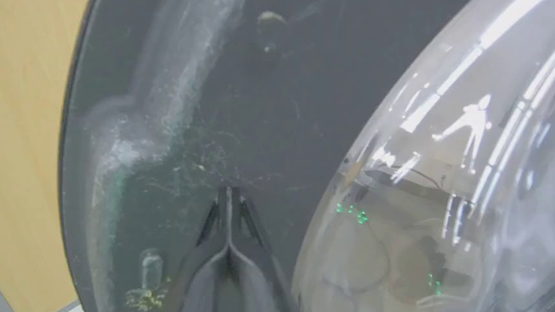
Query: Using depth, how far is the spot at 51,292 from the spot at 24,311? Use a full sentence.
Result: Going straight from the spot at 51,292 to the spot at 24,311 covers 4 centimetres.
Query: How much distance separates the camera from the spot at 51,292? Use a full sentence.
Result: Relative to the camera, the spot at 51,292 sits at a depth of 41 centimetres.
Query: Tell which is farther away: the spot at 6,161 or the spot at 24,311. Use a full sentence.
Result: For the spot at 6,161 versus the spot at 24,311, the deeper object is the spot at 24,311.
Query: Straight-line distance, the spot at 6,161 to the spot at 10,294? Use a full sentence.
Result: A straight line from the spot at 6,161 to the spot at 10,294 would be 19 centimetres long.
